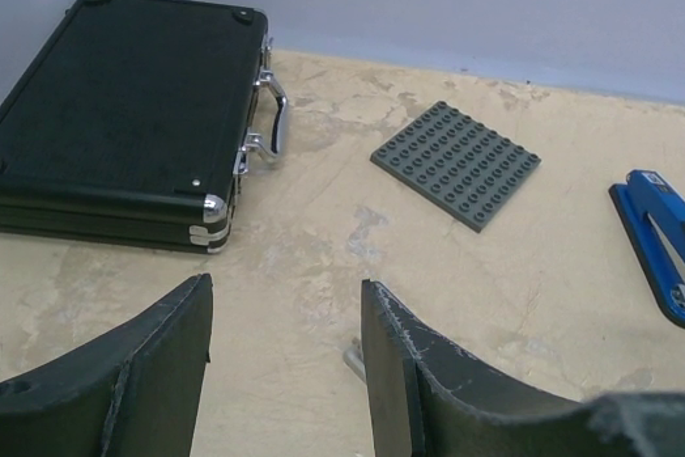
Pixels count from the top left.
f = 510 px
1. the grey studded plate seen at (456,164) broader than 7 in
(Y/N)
N.
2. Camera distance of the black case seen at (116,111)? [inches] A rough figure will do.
17 in.
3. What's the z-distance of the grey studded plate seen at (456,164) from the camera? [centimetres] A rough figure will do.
51 cm.
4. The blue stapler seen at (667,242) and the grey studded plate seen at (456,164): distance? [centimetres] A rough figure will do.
20 cm.
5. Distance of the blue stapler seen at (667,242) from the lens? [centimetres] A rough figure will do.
45 cm.
